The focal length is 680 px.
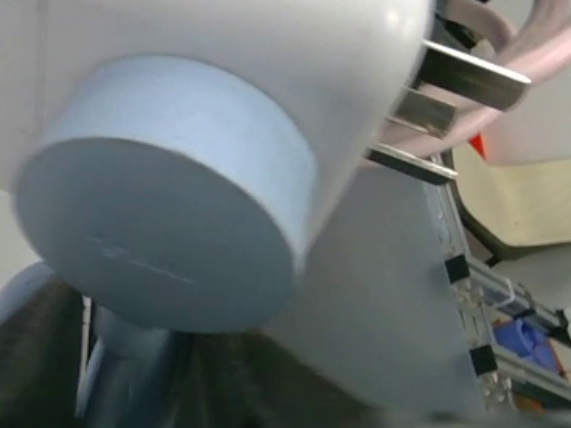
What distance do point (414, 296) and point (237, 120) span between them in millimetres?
733

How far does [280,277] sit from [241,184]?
14 mm

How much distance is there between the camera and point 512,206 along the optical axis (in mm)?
2385

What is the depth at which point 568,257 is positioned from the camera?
2.476 meters

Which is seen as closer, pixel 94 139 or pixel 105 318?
pixel 94 139

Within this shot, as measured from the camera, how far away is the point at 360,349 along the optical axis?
2.130ft

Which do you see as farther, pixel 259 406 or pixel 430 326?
pixel 430 326

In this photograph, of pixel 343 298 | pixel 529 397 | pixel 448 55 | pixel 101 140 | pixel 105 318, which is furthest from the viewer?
pixel 529 397

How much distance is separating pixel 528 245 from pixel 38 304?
231.7 cm

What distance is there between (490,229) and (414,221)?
5.035 feet

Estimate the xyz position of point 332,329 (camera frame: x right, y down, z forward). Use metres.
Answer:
(0.040, 0.104, 0.627)

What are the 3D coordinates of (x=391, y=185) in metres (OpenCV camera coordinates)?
(0.128, -0.035, 0.878)

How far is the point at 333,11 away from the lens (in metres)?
0.073

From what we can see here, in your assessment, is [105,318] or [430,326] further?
[430,326]

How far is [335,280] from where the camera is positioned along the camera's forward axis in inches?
26.44

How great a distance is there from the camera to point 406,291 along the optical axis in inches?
30.62

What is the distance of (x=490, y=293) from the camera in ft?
3.062

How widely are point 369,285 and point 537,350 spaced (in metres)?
0.415

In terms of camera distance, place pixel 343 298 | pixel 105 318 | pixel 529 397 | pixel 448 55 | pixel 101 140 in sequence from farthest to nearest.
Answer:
pixel 529 397, pixel 343 298, pixel 448 55, pixel 105 318, pixel 101 140

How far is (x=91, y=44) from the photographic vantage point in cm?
7.6

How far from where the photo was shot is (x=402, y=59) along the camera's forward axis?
0.248ft

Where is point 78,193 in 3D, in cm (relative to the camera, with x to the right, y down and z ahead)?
(-2.4, -0.2, 7.4)

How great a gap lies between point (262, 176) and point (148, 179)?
0.49 inches
